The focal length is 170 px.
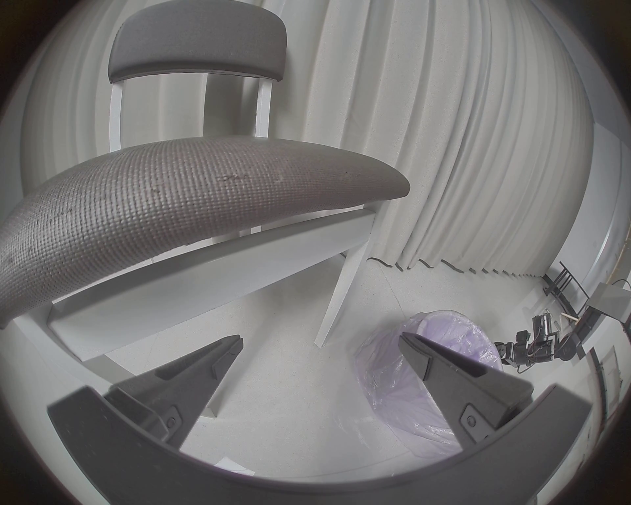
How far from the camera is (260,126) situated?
1.165 feet

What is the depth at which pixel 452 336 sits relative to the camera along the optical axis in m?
0.283

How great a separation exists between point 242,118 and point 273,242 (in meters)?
0.558

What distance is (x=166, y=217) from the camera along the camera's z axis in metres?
0.044

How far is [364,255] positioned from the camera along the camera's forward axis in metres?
0.249

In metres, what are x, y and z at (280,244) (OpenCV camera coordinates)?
(-0.024, -0.006, 0.117)

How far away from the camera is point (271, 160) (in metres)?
0.066

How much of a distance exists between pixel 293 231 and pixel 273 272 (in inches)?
1.33

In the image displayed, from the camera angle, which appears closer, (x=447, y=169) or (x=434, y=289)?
(x=447, y=169)

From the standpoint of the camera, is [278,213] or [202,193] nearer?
[202,193]

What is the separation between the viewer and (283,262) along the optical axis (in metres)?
0.129

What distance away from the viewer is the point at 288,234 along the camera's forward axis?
0.121 m

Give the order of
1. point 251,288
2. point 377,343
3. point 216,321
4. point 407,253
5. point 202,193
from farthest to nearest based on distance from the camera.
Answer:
point 407,253 → point 216,321 → point 377,343 → point 251,288 → point 202,193

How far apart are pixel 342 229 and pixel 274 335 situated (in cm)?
39.4

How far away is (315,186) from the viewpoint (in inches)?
3.14

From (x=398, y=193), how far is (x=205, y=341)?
526mm

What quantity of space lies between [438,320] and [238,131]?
0.753 meters

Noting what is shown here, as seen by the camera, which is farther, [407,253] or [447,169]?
[407,253]

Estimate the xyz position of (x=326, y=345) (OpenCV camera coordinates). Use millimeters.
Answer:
(32, 258, 439)

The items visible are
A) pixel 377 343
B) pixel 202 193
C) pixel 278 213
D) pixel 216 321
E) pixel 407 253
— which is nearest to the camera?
pixel 202 193

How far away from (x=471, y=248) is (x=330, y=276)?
837mm

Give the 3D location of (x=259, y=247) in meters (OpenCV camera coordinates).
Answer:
(-0.035, -0.003, 0.106)

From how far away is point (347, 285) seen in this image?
0.285 m
